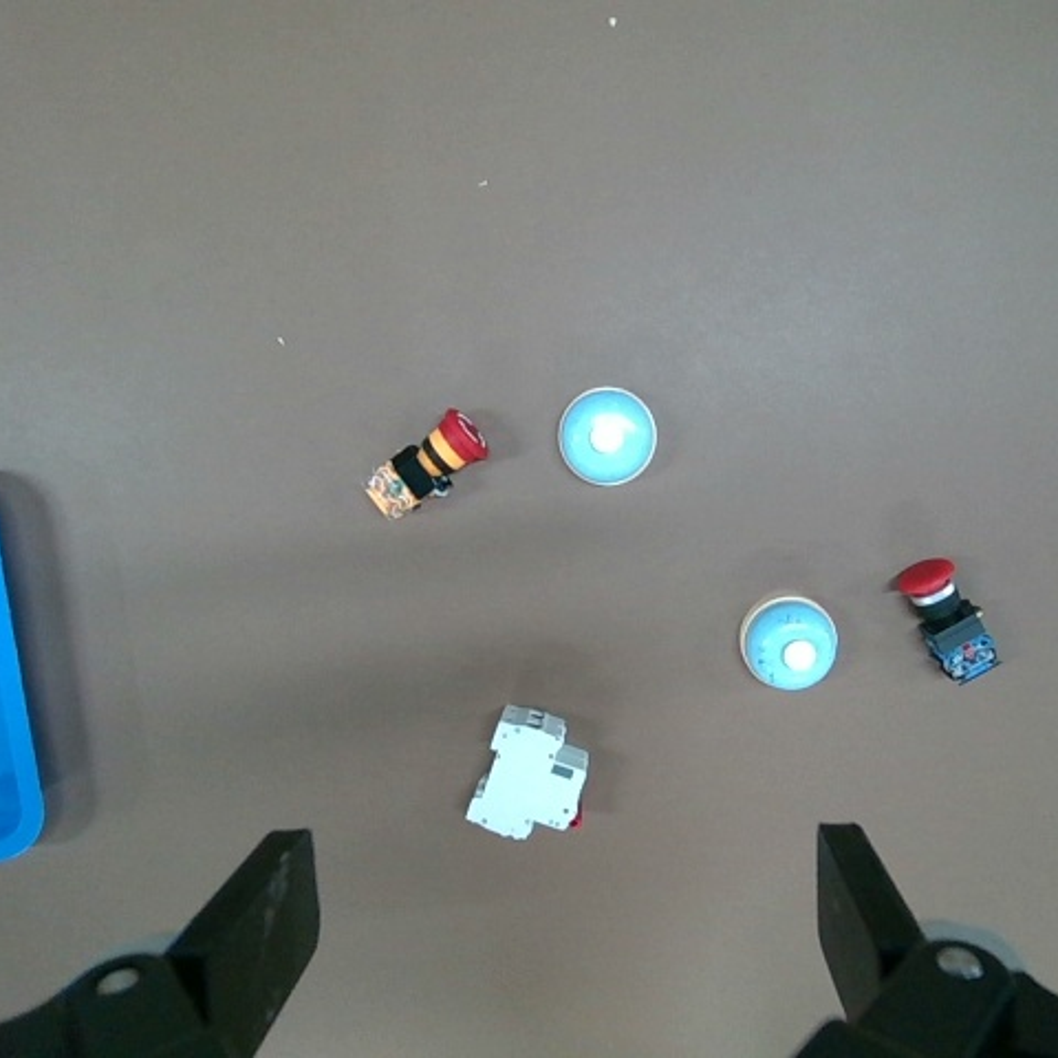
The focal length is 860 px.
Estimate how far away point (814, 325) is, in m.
0.555
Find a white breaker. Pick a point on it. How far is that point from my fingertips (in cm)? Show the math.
Where the fingertips would meet: at (566, 843), depth ≈ 16.4 cm
White breaker: at (525, 776), depth ≈ 55.8 cm
Forward = object depth - fingertip depth = 55.8 - 16.4 = 39.4 cm
Right of the fingertips ≈ -5.2 cm
Down from the fingertips ≈ 10.0 cm
Distance = √(forward² + right² + down²) = √(39.4² + (-5.2)² + 10.0²) = 41.0 cm
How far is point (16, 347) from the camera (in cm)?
55.8
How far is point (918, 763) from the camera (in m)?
0.593
